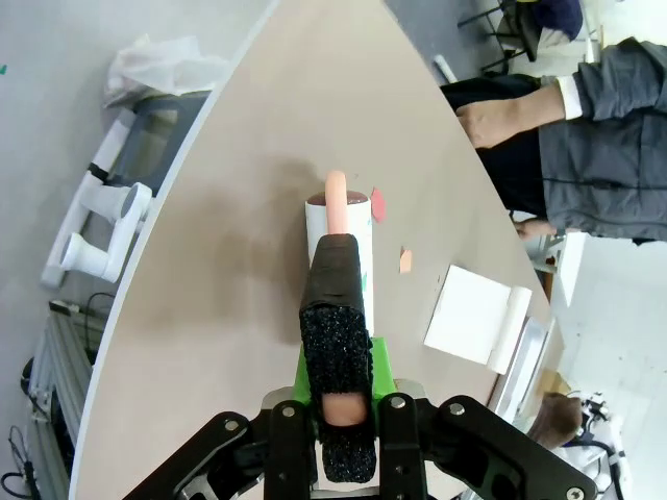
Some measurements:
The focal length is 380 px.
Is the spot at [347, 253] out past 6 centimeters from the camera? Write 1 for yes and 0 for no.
1

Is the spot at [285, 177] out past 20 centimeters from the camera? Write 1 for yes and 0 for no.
1

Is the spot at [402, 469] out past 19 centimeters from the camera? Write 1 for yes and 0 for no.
0

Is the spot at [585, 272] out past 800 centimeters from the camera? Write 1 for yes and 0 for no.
0

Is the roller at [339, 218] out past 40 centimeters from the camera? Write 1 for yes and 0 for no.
0

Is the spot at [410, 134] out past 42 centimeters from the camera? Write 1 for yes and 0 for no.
0

